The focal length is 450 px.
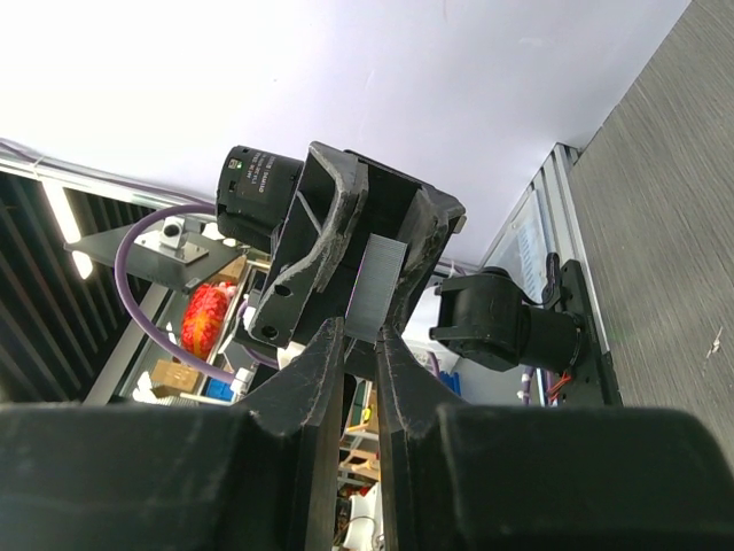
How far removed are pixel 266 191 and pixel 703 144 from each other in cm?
35.5

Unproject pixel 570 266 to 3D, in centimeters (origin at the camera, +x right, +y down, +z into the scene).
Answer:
(22.9, -0.9, 50.7)

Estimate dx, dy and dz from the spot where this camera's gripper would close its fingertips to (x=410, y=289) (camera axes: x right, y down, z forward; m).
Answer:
(0.018, -0.013, 0.013)

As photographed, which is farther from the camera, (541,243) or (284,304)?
(541,243)

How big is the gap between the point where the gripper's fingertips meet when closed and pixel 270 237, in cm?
15.9

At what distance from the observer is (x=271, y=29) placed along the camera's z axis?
57.7 cm

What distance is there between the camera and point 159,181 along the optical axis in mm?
821

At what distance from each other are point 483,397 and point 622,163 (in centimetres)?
37.8

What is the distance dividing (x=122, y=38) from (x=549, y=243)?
652 millimetres

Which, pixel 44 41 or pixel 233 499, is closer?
pixel 233 499

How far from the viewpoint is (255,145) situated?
0.725 m

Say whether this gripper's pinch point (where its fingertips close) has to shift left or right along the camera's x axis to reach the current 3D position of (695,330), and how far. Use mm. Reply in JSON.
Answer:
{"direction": "right", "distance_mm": 244}

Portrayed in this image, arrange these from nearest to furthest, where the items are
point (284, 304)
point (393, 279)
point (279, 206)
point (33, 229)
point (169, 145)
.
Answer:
1. point (393, 279)
2. point (284, 304)
3. point (279, 206)
4. point (169, 145)
5. point (33, 229)

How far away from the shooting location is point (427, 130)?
658 millimetres

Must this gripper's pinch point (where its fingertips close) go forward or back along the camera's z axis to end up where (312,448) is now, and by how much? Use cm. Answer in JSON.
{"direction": "back", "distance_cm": 9.1}

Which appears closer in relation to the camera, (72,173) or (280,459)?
(280,459)

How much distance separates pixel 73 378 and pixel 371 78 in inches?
177.04

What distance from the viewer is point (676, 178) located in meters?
0.388

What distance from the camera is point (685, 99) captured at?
1.316ft

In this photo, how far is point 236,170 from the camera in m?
0.284

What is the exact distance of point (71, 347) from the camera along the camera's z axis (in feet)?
12.686

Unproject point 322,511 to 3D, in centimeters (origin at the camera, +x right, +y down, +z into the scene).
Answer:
(-0.8, 3.9, 7.4)

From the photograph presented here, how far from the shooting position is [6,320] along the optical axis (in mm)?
3176

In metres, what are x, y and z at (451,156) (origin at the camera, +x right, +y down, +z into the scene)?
(0.126, -0.181, 0.686)

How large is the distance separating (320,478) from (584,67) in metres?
0.625

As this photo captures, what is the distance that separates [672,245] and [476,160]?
356mm

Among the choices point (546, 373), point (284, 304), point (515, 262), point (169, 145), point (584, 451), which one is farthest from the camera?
point (169, 145)
